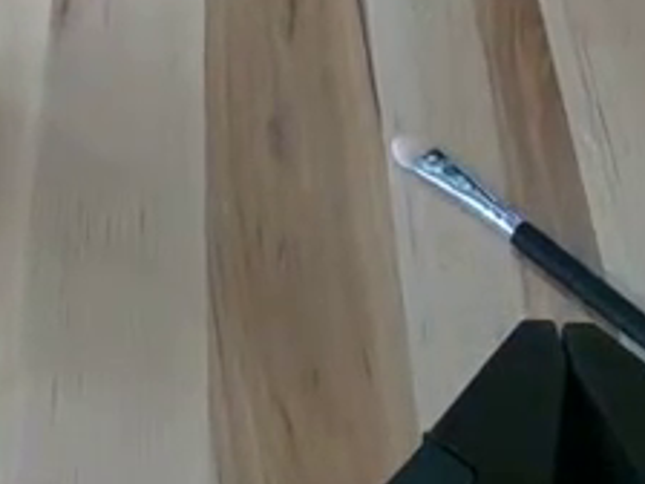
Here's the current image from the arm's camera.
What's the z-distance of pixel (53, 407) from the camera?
Roughly 21.3 cm.
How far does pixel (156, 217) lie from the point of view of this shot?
Depth: 22.9 cm.
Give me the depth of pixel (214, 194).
22.8 cm or so.
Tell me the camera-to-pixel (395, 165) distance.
Its depth is about 21.8 cm.
